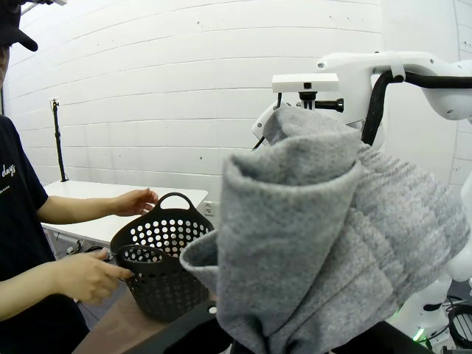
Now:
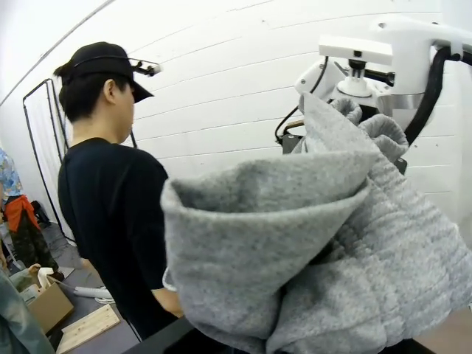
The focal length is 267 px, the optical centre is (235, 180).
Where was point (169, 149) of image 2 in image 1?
[90, 137]
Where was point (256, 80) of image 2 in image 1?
[179, 78]
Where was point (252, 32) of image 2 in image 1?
[184, 32]
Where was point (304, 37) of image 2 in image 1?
[232, 42]
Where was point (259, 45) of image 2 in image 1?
[188, 45]
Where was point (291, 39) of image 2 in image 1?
[219, 43]
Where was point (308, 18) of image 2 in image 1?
[240, 24]
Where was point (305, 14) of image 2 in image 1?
[238, 20]
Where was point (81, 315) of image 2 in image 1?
out of view
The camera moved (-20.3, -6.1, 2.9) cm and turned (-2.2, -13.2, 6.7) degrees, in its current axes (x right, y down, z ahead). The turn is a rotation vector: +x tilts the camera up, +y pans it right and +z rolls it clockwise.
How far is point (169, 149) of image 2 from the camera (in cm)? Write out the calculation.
Match in image 1: (90, 137)
Lens distortion: too large to triangulate
Estimated depth ~ 208.0 cm
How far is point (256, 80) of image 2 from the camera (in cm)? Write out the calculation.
Match in image 1: (179, 78)
Lens distortion: too large to triangulate
Estimated depth ~ 164.5 cm
